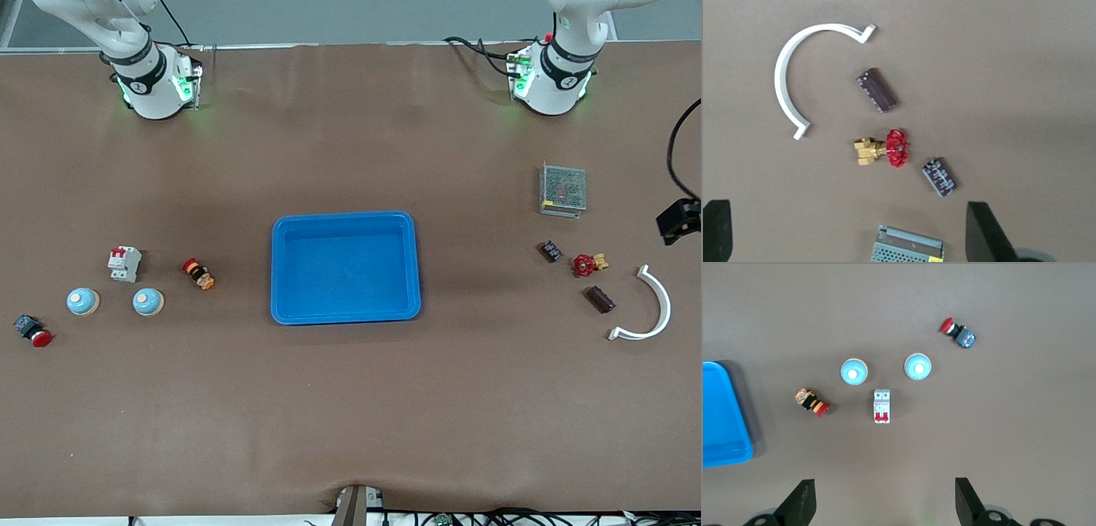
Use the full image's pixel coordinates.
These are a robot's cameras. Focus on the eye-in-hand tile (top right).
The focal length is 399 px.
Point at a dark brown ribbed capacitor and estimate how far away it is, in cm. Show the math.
Position in the image: (876, 88)
Edges: (865, 72), (889, 109)
Apparent size = sqrt((889 - 865)^2 + (109 - 72)^2) = 44 px
True size: about 6.1 cm
Distance from the camera = focal length * true size / apparent size = 399 * 6.1 / 44 = 55.3 cm
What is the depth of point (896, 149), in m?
0.539
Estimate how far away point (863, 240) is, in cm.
61.1
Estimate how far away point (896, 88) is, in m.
0.573
